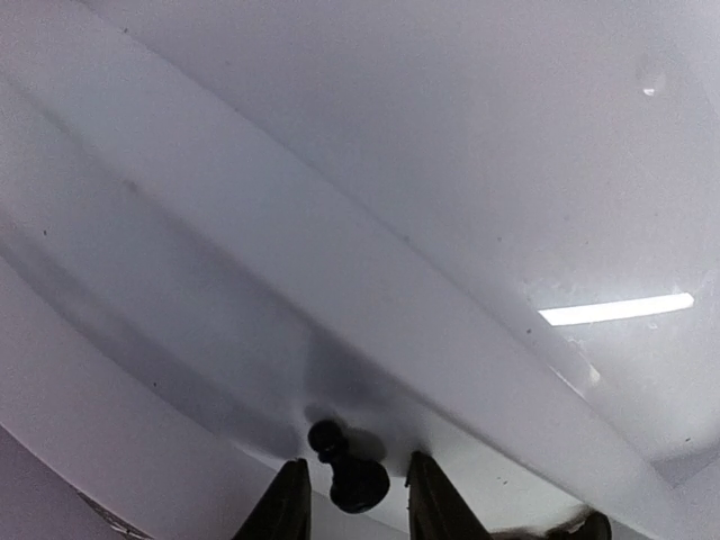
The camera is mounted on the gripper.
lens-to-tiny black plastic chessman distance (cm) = 8
